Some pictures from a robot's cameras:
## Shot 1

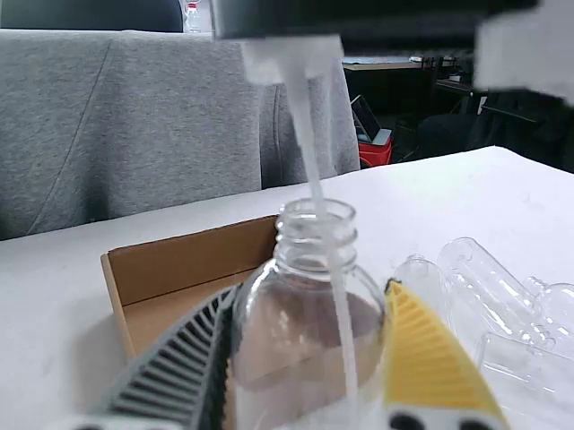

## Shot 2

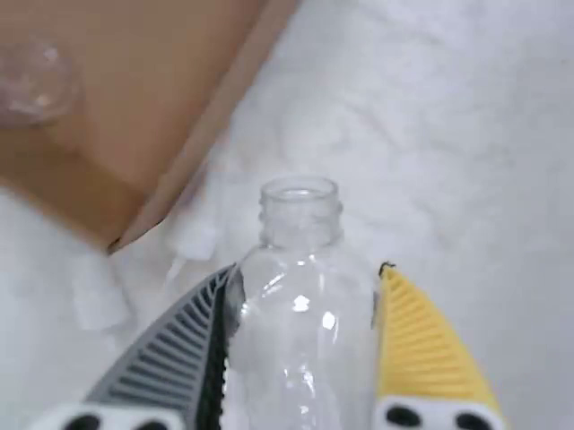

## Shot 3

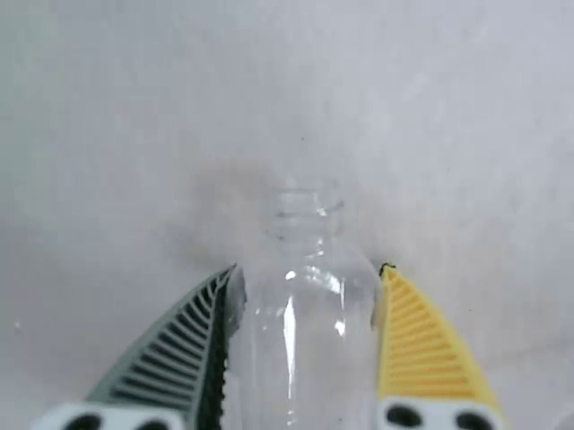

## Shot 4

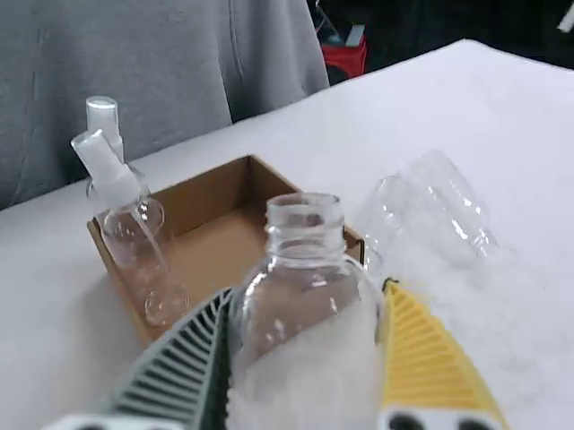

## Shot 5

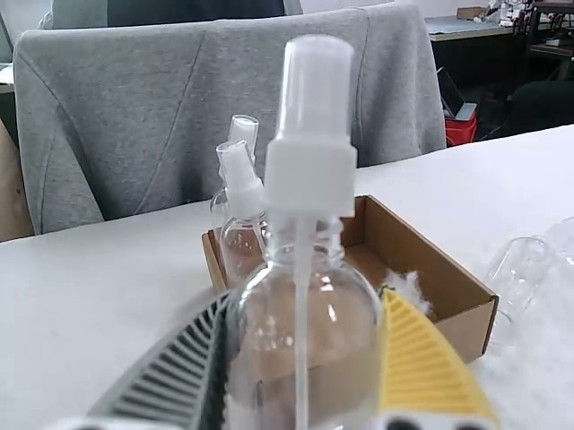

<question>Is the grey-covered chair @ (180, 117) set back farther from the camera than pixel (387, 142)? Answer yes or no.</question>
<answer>No.</answer>
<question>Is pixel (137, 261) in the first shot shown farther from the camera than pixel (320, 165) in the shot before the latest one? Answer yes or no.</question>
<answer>No.</answer>
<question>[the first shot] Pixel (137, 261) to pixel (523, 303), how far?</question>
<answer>About 313 mm.</answer>
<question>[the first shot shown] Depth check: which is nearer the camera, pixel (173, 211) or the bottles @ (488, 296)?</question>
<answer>The bottles @ (488, 296).</answer>
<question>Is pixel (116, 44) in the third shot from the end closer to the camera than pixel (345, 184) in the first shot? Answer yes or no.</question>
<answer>Yes.</answer>
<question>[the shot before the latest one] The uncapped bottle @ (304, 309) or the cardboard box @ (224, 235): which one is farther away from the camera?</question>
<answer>The cardboard box.</answer>
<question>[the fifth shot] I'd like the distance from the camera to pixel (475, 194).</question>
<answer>About 437 mm.</answer>
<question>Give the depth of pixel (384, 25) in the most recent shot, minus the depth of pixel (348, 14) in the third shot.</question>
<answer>365 mm.</answer>
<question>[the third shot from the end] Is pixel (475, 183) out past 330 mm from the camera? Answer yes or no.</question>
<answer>No.</answer>
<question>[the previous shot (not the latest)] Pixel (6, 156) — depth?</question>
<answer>About 432 mm.</answer>
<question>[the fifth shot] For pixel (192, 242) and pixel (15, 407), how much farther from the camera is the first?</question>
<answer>About 146 mm.</answer>
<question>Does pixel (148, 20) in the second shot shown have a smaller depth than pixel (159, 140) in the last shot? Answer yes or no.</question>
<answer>Yes.</answer>
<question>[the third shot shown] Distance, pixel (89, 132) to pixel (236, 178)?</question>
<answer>About 52 mm.</answer>
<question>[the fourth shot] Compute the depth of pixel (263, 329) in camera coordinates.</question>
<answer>About 104 mm.</answer>
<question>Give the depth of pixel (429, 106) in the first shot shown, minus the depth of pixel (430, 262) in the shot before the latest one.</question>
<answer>1708 mm.</answer>
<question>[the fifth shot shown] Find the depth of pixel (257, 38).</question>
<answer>About 440 mm.</answer>
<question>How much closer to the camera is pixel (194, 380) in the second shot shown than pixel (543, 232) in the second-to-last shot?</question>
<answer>252 mm.</answer>
